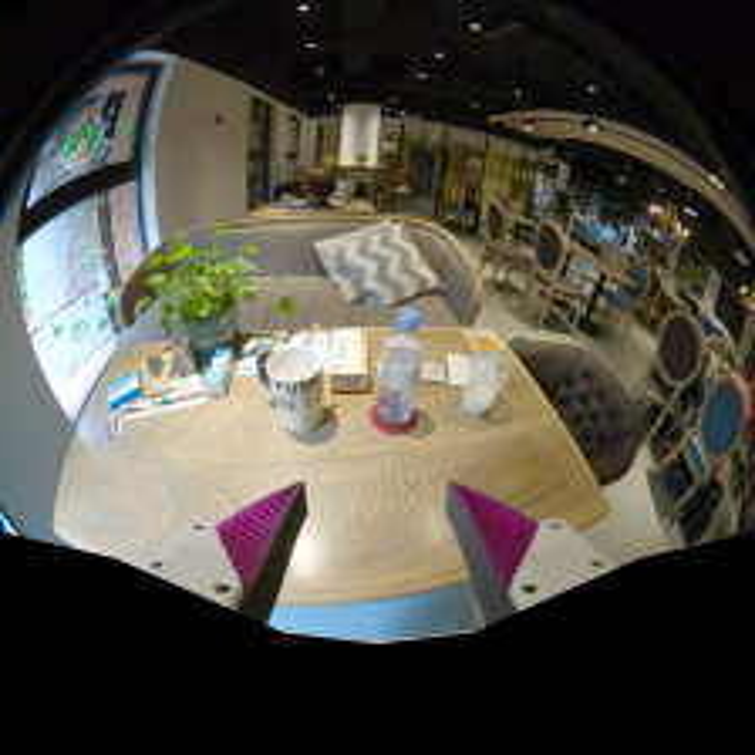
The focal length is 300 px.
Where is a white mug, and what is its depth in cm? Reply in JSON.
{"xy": [298, 385], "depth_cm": 42.3}
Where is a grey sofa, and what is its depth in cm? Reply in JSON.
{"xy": [284, 251], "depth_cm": 142.1}
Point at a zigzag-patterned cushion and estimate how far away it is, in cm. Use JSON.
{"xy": [379, 261], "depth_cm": 130.2}
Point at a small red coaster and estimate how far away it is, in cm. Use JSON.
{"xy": [382, 426], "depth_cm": 53.1}
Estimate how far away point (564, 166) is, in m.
4.129
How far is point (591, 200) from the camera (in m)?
4.253
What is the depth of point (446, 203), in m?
5.235
